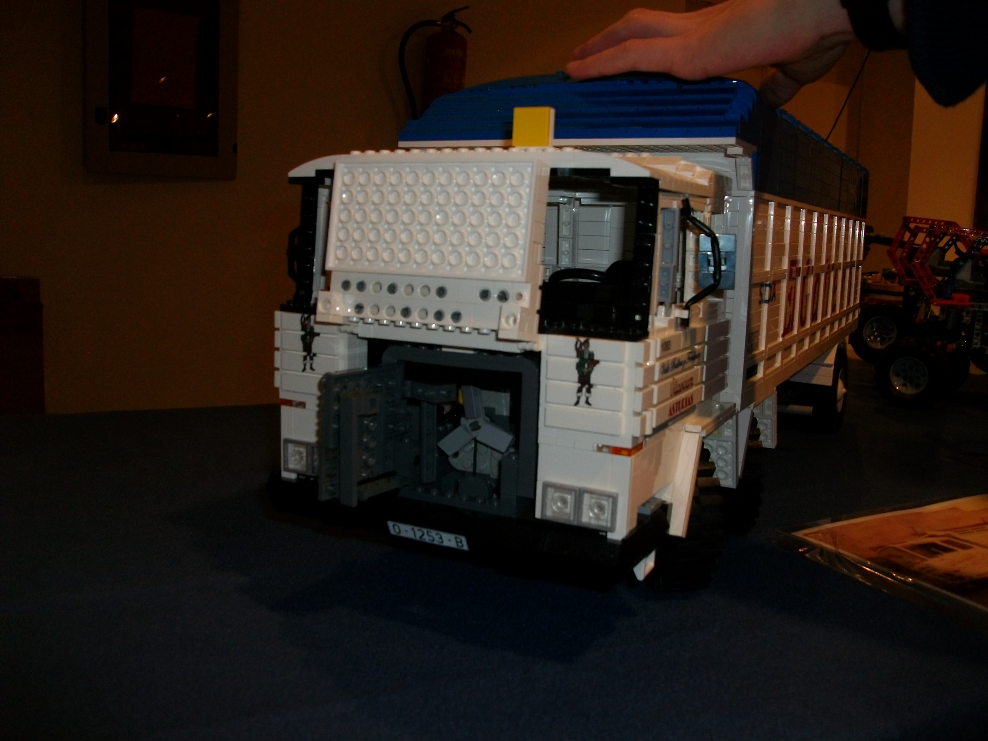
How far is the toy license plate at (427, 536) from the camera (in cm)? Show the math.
Edge pixels: (388, 527), (467, 544)
Real size ≈ 3.6 cm
Size in the image = √((467 − 388)² + (544 − 527)²) = 81 px
Focal length ≈ 910 px
Distance from the camera = focal length × real size ÷ size in the image = 910 × 3.6 ÷ 81 = 40.4 cm
